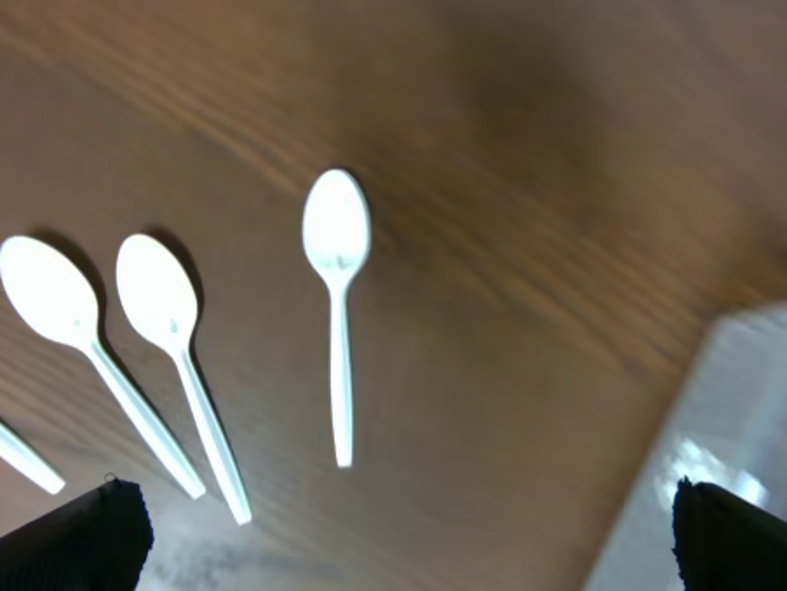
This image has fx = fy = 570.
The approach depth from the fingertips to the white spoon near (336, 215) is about 0.246 m.
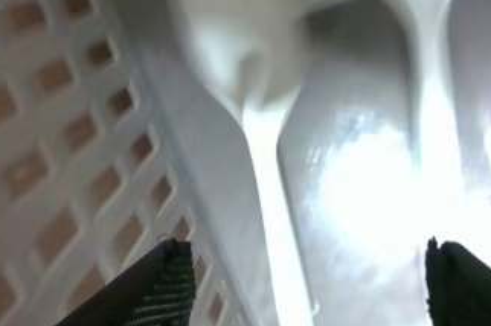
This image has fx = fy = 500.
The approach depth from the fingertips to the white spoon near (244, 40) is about 0.059 m.
